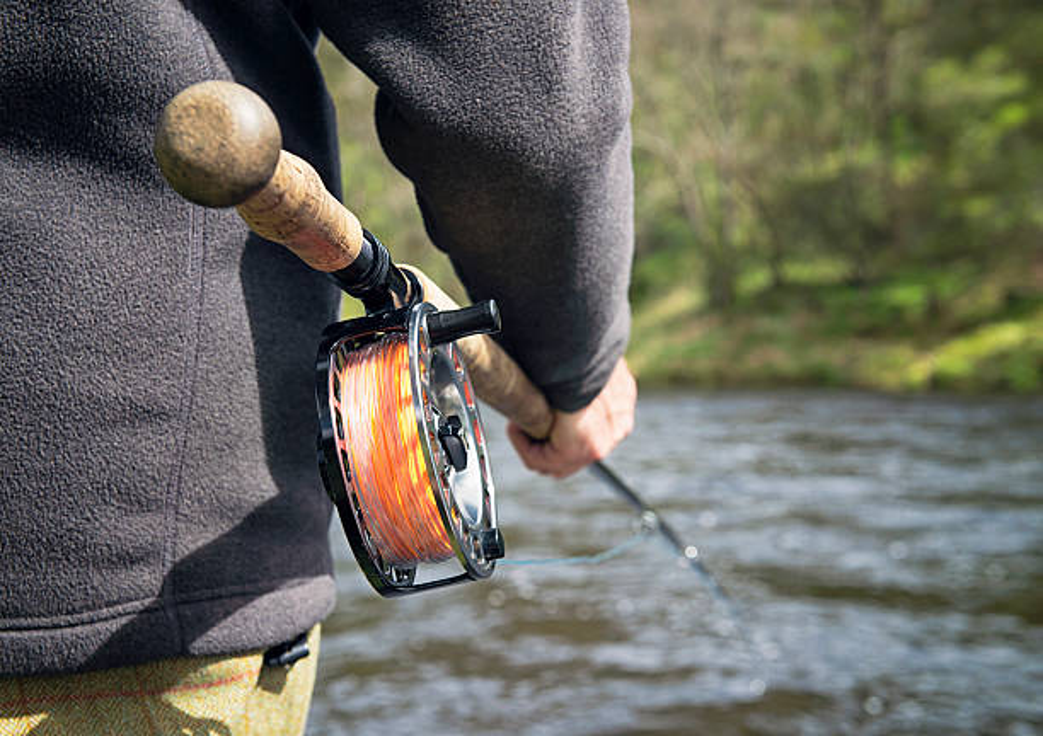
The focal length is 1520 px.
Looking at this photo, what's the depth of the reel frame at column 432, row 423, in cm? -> About 59.2cm.
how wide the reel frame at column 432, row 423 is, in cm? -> It measures about 6.5cm.
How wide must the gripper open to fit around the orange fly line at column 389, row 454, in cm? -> I'd put it at 2.9cm.
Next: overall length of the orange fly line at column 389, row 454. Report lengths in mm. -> It measures roughly 87mm.
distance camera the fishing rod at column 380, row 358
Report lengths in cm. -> The camera is 60.4cm from the fishing rod at column 380, row 358.
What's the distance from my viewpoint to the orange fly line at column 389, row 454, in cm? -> The orange fly line at column 389, row 454 sits about 59.8cm away.
